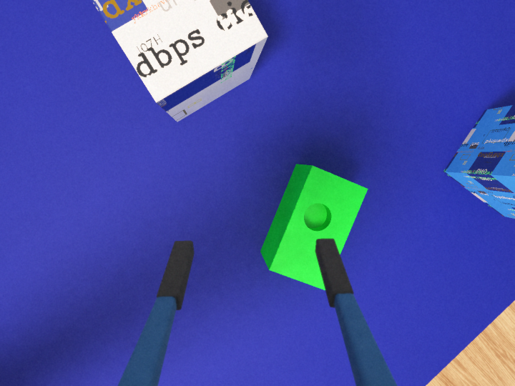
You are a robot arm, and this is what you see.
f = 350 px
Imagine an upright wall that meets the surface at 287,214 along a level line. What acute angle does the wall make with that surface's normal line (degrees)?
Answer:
About 89 deg
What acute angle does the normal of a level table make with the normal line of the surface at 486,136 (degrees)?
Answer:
About 90 deg
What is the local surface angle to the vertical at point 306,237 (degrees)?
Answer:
About 90 deg
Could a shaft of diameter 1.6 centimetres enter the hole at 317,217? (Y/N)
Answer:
Y
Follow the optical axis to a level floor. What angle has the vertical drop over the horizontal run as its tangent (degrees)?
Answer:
About 81 deg
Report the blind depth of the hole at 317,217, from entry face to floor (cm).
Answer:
About 1.4 centimetres
